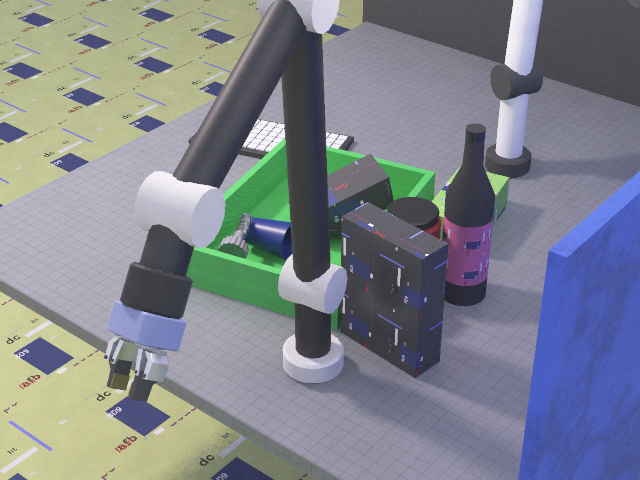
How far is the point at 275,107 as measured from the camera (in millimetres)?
2407

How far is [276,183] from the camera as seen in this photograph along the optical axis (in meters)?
2.13

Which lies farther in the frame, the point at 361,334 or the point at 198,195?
the point at 361,334

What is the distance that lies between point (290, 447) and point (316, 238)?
0.29 metres

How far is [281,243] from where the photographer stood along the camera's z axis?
1.89 m

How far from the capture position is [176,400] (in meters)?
2.75

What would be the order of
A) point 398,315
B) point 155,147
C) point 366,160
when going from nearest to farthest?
point 398,315 < point 366,160 < point 155,147

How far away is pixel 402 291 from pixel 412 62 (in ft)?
3.56

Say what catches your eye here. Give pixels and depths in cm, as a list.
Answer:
- cup (270,236): 190.2 cm

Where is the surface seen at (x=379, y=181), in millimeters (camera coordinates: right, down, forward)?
(100, -98, 1920)

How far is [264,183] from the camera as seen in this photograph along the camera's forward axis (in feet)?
6.82

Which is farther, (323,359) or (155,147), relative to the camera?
(155,147)

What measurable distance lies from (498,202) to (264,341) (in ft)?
1.73

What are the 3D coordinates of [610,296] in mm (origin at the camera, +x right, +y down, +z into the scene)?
(315, 61, 1239)

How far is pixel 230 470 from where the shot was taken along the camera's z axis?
2.56 metres

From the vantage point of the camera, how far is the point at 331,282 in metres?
1.59

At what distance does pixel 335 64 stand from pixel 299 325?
1.08 metres

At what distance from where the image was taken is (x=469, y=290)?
1812 mm
